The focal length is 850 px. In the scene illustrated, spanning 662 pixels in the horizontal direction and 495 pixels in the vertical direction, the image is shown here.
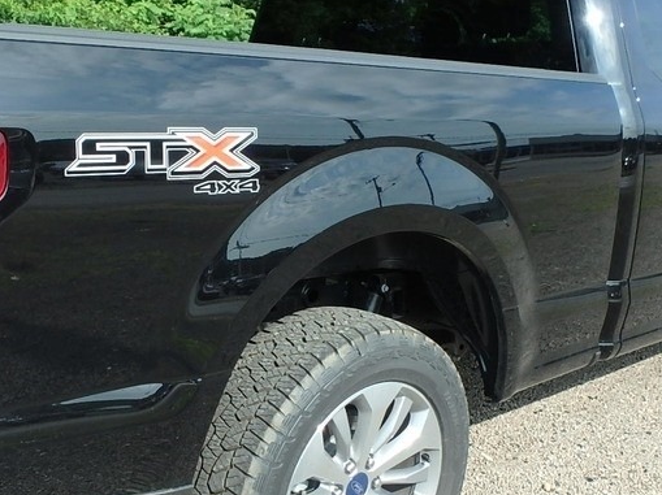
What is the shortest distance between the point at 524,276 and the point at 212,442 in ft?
3.74

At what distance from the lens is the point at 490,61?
10.3ft

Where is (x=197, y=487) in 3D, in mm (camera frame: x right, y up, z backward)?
(-307, -549, -1935)

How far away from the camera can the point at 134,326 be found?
5.53ft

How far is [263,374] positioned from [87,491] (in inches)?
18.4

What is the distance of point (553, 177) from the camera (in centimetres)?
262

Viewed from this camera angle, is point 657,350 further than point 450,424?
Yes

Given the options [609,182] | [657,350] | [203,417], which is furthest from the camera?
[657,350]

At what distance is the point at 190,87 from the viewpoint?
1.74m

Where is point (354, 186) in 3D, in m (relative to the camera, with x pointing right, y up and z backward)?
(0.05, 0.15, -2.05)

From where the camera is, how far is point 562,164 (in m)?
2.65

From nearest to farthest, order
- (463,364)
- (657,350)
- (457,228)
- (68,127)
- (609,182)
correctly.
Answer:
1. (68,127)
2. (457,228)
3. (609,182)
4. (463,364)
5. (657,350)

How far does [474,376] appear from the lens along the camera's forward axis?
4.09 meters

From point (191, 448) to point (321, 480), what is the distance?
38cm

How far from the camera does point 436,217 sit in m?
2.28

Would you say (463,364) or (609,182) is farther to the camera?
(463,364)

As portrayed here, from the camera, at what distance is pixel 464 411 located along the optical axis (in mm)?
2445

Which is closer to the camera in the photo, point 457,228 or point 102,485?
point 102,485

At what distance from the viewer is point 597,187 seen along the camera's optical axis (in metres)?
2.79

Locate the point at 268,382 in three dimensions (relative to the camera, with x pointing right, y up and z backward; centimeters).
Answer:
(-14, -31, -195)

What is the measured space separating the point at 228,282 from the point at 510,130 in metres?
1.07

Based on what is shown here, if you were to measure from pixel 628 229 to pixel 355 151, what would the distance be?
4.26 feet

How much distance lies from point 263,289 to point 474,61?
168 cm
